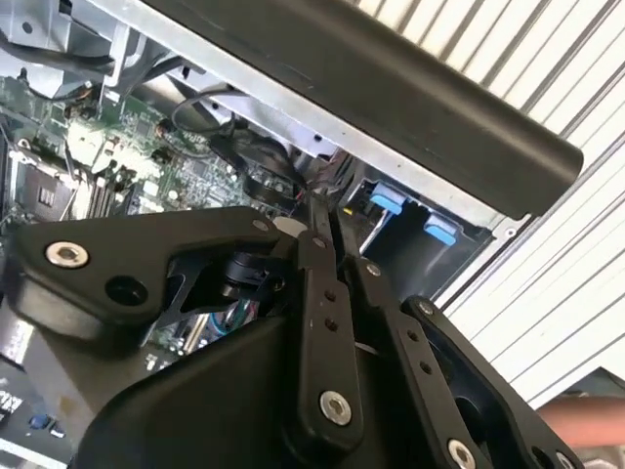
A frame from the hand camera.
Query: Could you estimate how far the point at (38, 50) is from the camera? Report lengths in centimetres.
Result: 21.0 cm
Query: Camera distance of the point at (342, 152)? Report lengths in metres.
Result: 0.249 m
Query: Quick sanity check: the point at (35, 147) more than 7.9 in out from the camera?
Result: yes
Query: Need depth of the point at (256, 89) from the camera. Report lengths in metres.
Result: 0.165 m
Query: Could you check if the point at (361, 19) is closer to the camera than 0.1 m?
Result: no
